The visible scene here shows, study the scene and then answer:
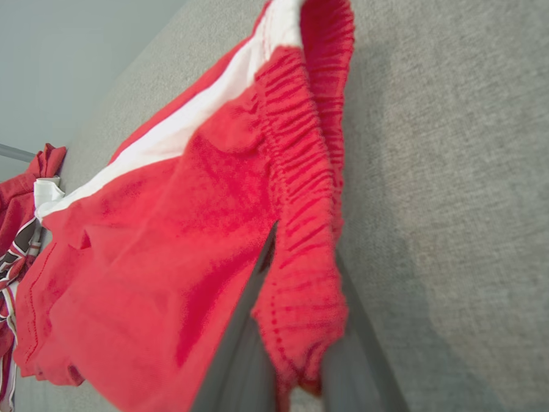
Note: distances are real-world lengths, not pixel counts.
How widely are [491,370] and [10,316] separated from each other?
440 millimetres

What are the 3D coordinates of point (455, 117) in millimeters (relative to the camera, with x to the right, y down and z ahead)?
(58, -28, 93)

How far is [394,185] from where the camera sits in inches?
3.99

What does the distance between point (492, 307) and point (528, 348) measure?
0.040 feet

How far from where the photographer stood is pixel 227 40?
0.636ft

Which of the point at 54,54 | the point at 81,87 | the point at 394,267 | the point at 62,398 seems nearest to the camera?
the point at 394,267

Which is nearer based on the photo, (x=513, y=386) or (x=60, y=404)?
(x=513, y=386)

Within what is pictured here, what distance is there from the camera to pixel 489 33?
0.091 meters

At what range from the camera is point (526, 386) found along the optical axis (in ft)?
0.233

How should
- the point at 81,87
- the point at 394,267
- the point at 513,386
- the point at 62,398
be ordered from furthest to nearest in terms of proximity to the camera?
the point at 81,87 > the point at 62,398 > the point at 394,267 > the point at 513,386

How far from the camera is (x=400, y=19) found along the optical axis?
11.3 cm

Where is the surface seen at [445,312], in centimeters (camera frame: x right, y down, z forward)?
(5.0, 3.1, 8.5)

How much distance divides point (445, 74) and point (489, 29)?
1.9cm

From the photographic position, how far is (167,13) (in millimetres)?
580

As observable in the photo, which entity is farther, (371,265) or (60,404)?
(60,404)

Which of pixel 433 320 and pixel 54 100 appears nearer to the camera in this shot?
pixel 433 320

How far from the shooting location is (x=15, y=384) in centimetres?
36.2

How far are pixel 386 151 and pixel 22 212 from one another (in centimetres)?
42.3

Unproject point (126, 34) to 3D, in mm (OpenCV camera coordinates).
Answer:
(-303, -351, 615)

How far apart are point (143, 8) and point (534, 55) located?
67.1 cm

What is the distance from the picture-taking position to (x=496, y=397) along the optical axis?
0.075 m

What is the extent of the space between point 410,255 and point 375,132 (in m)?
0.046

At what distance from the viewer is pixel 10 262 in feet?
1.139
